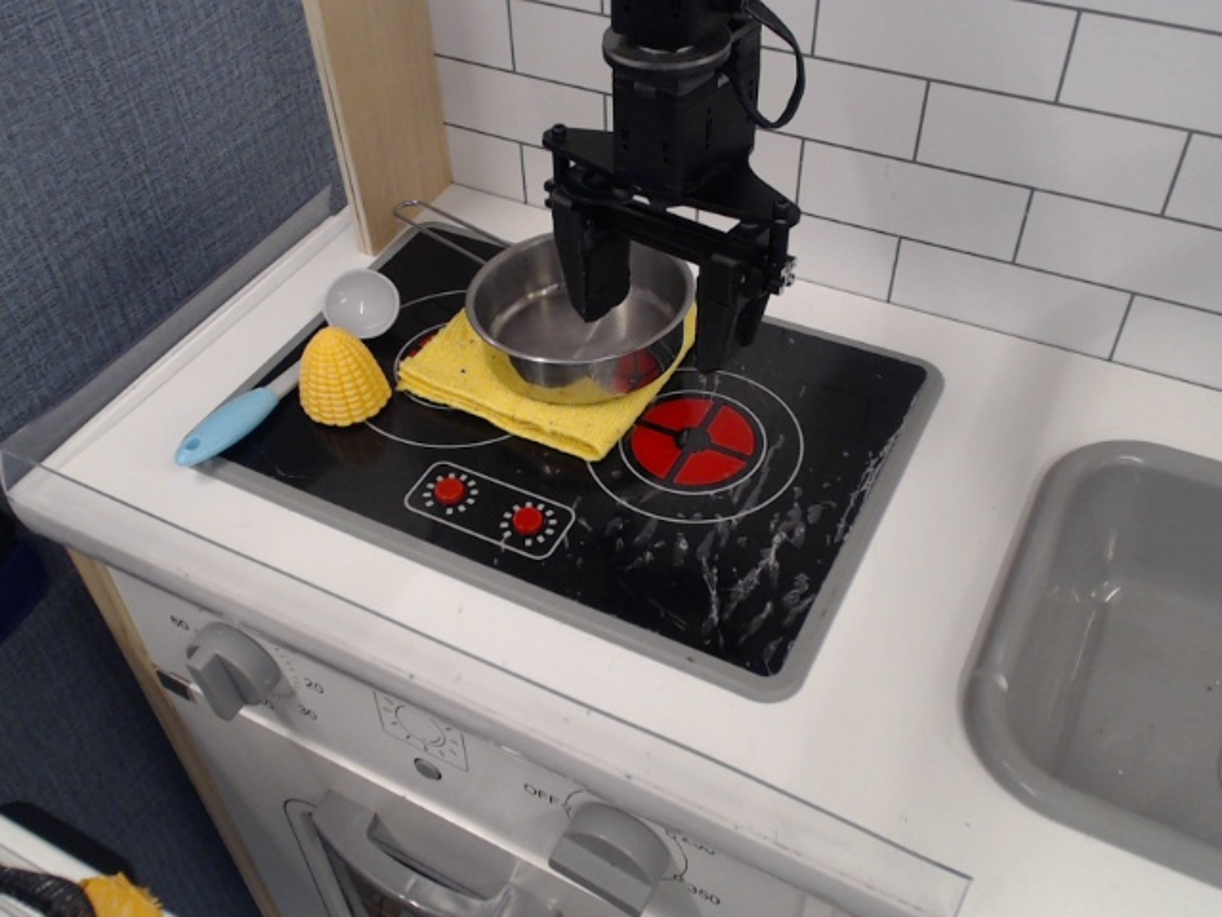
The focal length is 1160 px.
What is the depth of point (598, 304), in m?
0.441
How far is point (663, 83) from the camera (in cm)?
35.8
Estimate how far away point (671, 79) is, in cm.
35.5
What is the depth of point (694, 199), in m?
0.376
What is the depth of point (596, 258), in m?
0.427
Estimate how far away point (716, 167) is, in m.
0.390
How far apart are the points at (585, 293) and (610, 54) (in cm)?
9.8
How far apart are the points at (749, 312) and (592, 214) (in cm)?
6.6
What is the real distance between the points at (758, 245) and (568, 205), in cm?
7.2
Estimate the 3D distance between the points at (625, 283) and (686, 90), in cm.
10.4
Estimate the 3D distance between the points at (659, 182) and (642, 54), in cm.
4.3
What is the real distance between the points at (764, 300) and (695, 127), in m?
0.068
